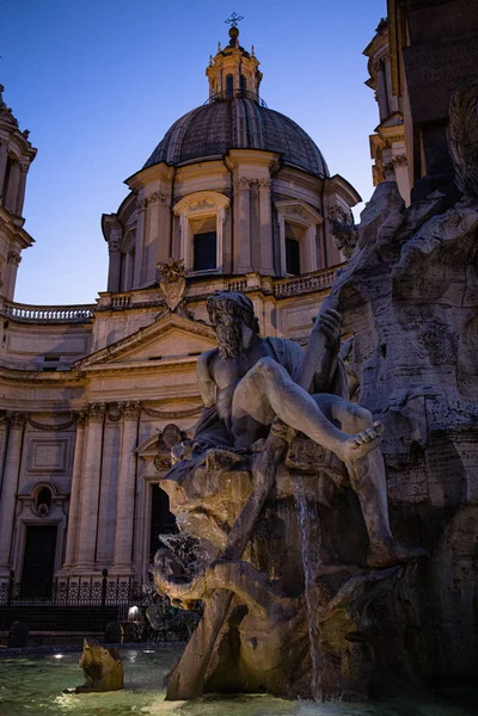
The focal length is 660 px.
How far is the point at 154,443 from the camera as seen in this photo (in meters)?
24.9

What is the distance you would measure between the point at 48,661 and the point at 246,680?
13.0 ft

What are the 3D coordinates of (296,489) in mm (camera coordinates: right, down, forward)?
(362, 825, 4141)

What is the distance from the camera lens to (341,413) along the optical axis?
409 centimetres

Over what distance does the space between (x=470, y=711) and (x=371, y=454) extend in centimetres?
140

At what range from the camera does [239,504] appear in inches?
170

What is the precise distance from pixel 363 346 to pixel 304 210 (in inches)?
1106

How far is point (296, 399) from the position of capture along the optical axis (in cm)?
407

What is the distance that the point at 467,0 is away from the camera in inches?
251

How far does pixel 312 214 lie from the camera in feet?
108

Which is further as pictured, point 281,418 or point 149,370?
point 149,370

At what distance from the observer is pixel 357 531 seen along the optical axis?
420 cm

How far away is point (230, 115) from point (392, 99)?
1346cm

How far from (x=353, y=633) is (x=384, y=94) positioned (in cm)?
2516

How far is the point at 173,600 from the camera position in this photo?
13.4 feet

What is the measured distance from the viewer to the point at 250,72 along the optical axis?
42625mm

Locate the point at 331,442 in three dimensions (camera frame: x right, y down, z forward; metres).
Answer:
(0.54, 0.49, 3.86)

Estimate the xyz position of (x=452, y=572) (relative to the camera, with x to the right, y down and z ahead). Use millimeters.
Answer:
(1346, 1354, 4184)

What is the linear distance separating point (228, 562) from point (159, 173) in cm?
3065

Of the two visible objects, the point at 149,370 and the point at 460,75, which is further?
the point at 149,370

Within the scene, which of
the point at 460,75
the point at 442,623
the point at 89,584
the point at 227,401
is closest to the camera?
the point at 442,623

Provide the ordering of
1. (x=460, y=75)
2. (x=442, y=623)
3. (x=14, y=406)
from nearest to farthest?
(x=442, y=623), (x=460, y=75), (x=14, y=406)

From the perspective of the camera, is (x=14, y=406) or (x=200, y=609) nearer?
(x=200, y=609)
